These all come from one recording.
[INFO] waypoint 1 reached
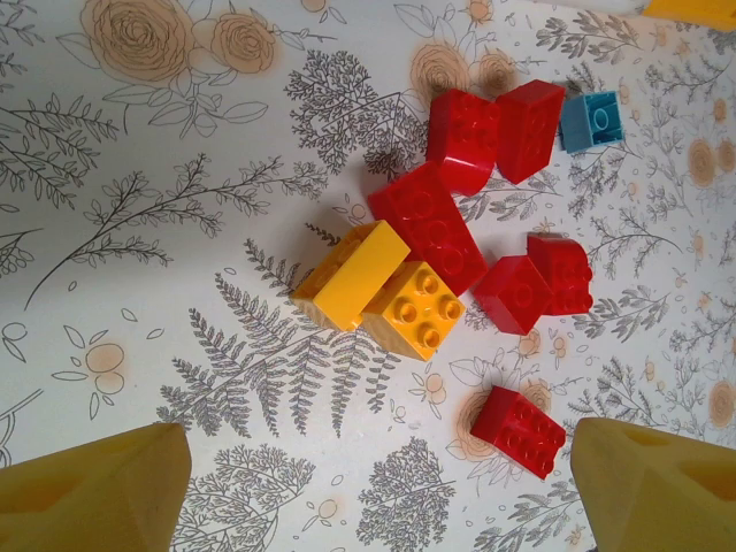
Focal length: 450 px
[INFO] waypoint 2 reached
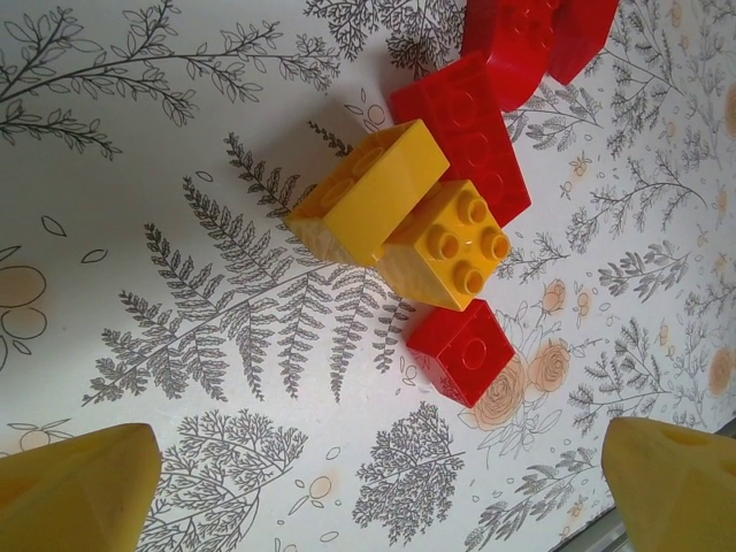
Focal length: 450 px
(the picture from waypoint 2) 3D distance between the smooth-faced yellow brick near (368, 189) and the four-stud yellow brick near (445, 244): 30 millimetres
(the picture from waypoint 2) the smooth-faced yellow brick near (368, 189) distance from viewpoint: 134 millimetres
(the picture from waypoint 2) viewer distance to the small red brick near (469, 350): 176 millimetres
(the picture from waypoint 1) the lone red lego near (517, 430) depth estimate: 243 millimetres
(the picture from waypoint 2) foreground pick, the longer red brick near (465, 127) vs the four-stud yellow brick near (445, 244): the four-stud yellow brick
